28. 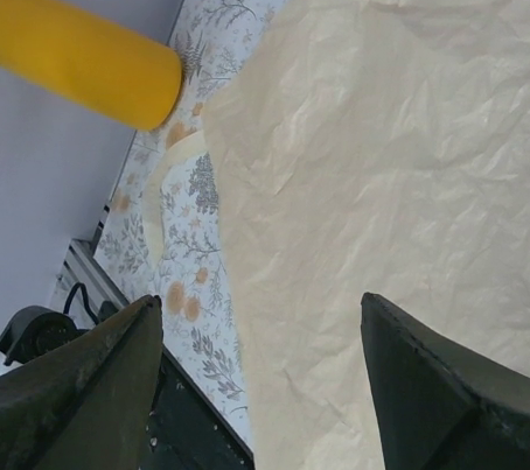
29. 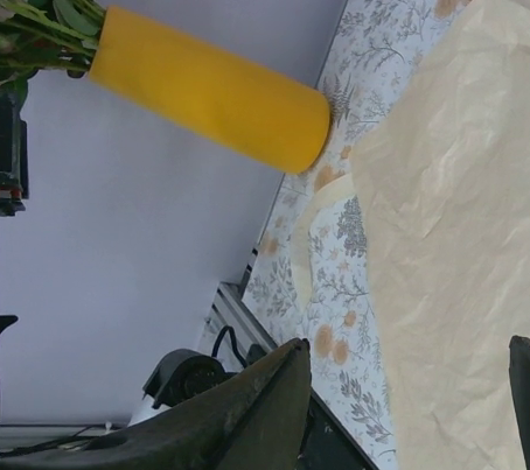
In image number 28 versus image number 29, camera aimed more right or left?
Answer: right
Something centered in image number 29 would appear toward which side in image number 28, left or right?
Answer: left
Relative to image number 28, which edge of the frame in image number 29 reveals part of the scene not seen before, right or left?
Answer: left
